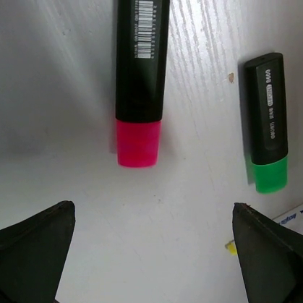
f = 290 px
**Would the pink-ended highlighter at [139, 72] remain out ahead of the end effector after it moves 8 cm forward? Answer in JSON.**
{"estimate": false}

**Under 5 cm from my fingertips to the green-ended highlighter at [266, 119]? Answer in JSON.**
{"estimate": false}

